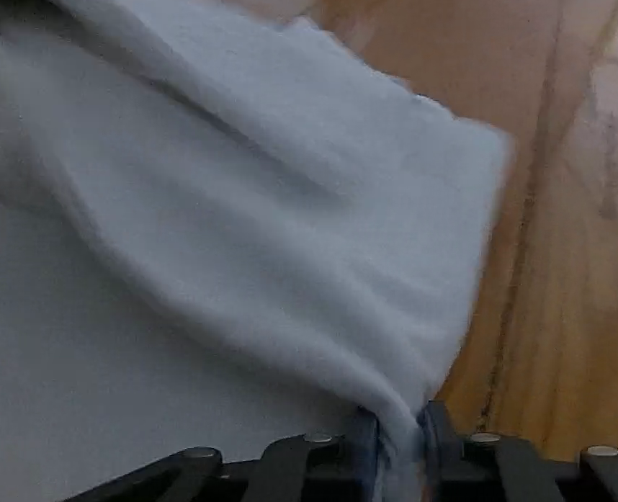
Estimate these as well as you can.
**Question:** which of the spot at (511, 468) and the spot at (556, 61) does the camera see from farther away
**Answer:** spot at (556, 61)

**Question:** which of the spot at (556, 81) and the spot at (131, 431) does the camera see from farther away
**Answer:** spot at (556, 81)

**Question:** which of the spot at (186, 492) and the spot at (391, 119) does the camera see from farther away
**Answer:** spot at (391, 119)

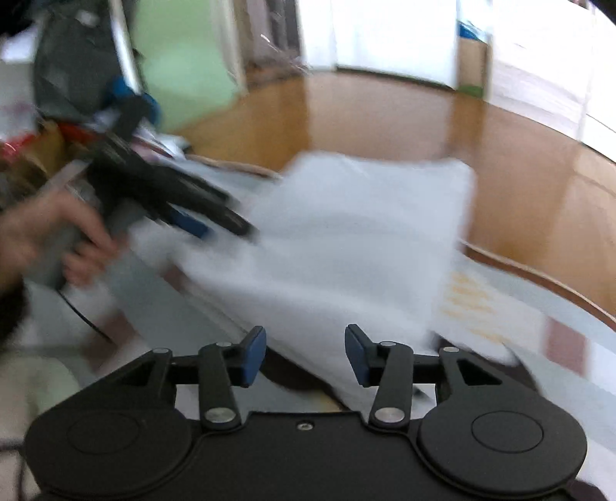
**Question:** which of the spot at (338, 68) and the spot at (158, 460) does the camera see from farther away
**Answer:** spot at (338, 68)

**Question:** which of the spot at (144, 340) and the spot at (474, 445) does the camera see from farther away
**Answer:** spot at (144, 340)

**Question:** which of the spot at (546, 239) and the spot at (510, 83) does the camera see from farther away
**Answer:** spot at (510, 83)

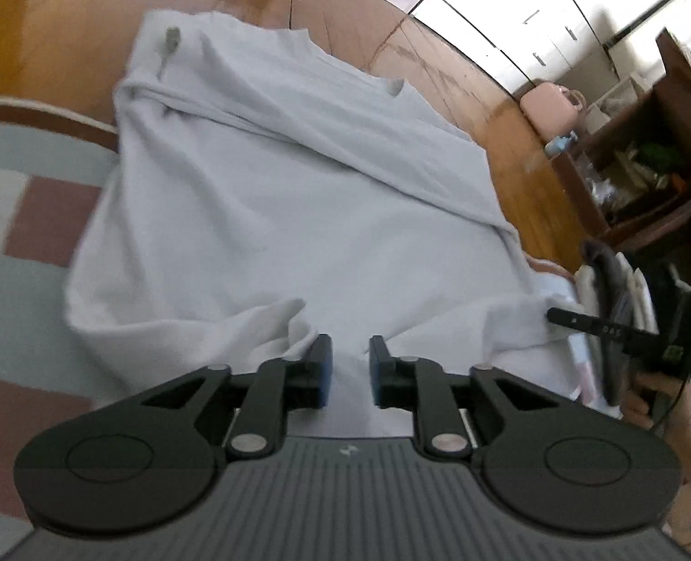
**Question:** which of the spot at (190, 179) and the spot at (449, 3) does the camera see from farther away
**Answer:** spot at (449, 3)

**Question:** which of the spot at (228, 43) and the spot at (491, 232) does the camera see from farther away
**Answer:** spot at (491, 232)

**Question:** which of the spot at (426, 384) and the spot at (476, 184) does the camera see from farther away
**Answer:** spot at (476, 184)

